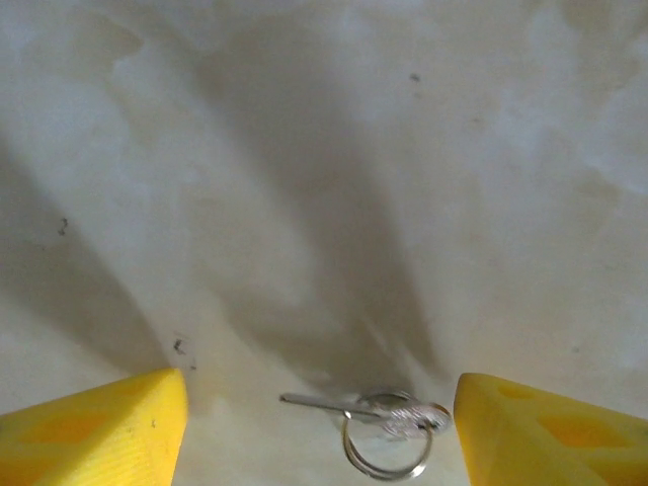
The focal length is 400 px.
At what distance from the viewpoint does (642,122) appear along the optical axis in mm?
85

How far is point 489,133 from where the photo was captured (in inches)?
3.33

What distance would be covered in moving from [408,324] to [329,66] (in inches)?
2.34

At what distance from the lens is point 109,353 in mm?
93

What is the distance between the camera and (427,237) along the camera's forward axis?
3.50 inches

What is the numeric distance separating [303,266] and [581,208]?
0.209 ft

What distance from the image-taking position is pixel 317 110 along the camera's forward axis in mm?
83

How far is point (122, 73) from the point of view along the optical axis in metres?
0.08

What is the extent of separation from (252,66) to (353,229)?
40 mm

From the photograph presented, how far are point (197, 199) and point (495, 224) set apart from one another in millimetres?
66

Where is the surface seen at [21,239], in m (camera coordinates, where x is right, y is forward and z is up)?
(-0.065, 0.087, 0.002)

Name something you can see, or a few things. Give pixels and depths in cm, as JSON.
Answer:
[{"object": "key", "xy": [370, 408], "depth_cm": 9.7}]

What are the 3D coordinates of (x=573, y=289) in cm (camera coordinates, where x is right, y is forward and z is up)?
(6.0, 9.2, -1.0)

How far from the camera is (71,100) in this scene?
0.08m

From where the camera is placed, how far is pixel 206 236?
8.8 centimetres
